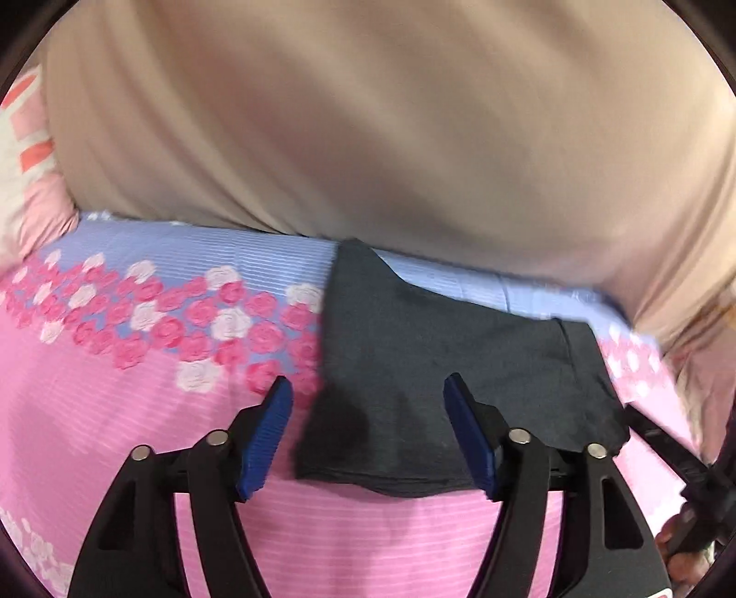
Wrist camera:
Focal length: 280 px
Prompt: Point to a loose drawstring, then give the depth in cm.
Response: loose drawstring not found

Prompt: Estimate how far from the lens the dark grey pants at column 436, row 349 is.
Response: 21.7cm

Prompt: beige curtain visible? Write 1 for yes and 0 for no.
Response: 1

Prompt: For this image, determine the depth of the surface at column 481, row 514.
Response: 15.5cm

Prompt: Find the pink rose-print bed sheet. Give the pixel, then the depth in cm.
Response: column 137, row 413, 14.4cm

